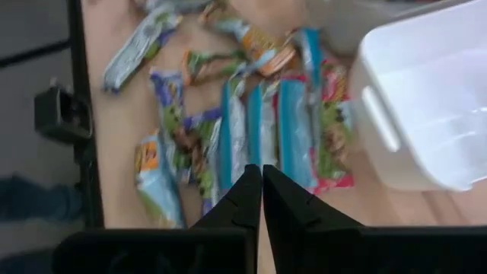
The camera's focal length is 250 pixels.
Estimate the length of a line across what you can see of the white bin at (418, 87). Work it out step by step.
True span ≈ 14.2 cm
Edges: (418, 17), (418, 189)
Span in the image = 189 − 17 = 172 px
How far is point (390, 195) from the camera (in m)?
0.235
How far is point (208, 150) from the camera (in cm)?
23.2
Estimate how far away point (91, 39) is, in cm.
32.6
